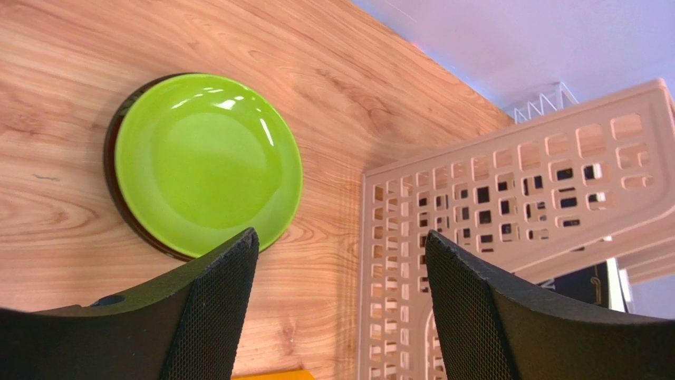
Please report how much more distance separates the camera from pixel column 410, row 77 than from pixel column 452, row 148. Just about 19.8 cm.
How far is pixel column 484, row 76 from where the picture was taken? It's about 62.9 cm away.
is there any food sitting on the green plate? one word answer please no
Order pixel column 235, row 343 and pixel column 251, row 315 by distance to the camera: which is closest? pixel column 235, row 343
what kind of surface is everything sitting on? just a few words a light wood-grain surface
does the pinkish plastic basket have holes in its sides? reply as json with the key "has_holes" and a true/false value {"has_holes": true}
